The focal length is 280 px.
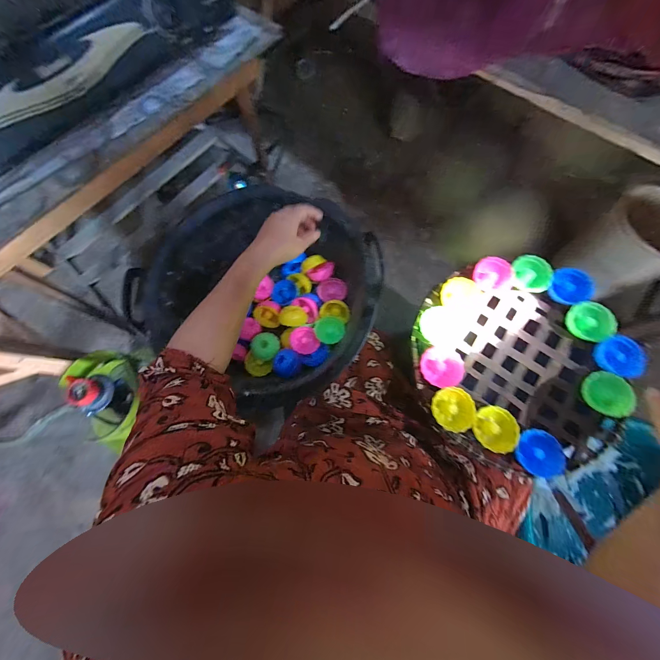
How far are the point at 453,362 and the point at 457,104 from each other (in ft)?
2.90

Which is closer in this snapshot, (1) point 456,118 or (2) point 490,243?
(1) point 456,118

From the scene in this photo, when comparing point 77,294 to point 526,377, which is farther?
point 77,294

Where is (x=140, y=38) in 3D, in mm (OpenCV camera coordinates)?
(-334, -514, 491)

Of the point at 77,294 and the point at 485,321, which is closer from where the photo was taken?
the point at 485,321

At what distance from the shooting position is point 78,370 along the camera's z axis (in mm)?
578

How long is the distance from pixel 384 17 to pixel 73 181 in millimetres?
738

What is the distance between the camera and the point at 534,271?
46.7cm

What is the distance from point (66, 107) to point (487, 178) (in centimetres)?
108.2

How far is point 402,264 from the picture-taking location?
33.01 inches

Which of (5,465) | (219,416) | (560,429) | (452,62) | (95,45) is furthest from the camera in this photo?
(5,465)

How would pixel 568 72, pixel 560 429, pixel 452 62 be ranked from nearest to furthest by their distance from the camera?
pixel 560 429 → pixel 568 72 → pixel 452 62

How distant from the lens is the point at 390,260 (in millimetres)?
863

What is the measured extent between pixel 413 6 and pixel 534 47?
0.28 metres

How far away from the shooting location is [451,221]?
1025mm

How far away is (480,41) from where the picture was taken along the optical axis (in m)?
0.62

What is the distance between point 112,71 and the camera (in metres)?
0.49

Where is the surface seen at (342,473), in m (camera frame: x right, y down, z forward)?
(0.014, 0.150, 0.291)

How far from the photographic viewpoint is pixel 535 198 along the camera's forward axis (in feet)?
2.84

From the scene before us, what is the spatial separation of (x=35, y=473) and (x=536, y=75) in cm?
164.5

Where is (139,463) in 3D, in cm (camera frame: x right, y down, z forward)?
(-14.6, 10.3, 21.4)

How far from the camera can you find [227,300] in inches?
13.83

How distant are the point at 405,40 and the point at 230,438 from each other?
90.3 cm
